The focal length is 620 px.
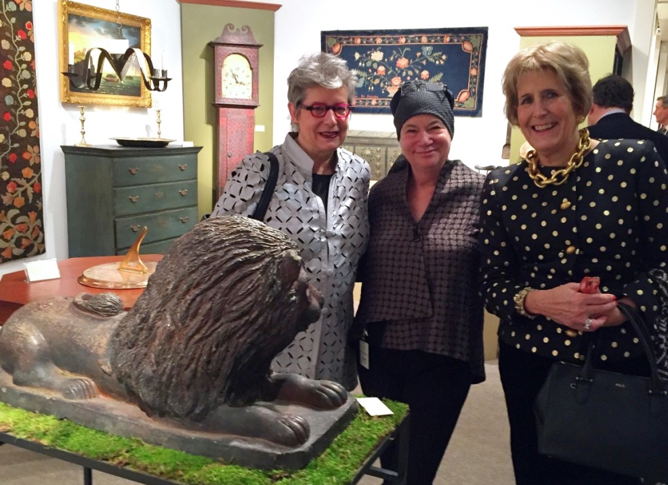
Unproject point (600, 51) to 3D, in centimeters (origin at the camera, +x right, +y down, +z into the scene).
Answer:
(199, -142, 464)

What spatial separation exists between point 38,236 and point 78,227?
292 mm

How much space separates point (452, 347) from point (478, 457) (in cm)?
134

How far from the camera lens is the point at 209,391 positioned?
1186mm

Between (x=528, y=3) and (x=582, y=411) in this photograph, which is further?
(x=528, y=3)

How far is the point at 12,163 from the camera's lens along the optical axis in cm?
415

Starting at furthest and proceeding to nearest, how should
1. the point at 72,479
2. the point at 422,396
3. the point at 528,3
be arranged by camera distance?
the point at 528,3
the point at 72,479
the point at 422,396

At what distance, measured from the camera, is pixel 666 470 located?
1.35m

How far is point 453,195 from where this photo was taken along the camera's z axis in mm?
1739

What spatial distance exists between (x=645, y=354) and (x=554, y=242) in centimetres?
34

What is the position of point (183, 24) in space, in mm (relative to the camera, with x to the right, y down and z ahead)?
(-1396, -2023, 5729)

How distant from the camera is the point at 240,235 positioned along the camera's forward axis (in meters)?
1.19

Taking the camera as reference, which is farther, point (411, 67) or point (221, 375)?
point (411, 67)

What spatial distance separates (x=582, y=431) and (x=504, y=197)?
58cm

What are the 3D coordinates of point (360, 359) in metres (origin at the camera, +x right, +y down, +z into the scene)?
(0.08, 0.35, 1.83)

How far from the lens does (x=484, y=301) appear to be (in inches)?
63.7

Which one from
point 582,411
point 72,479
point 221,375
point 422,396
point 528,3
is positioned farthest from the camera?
point 528,3

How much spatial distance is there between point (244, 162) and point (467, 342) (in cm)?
80

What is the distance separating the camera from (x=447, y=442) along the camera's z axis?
1.78 metres

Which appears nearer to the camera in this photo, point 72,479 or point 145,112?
point 72,479

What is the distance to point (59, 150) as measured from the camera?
4614mm

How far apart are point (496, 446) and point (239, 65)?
4216mm

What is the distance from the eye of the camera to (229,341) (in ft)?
3.82
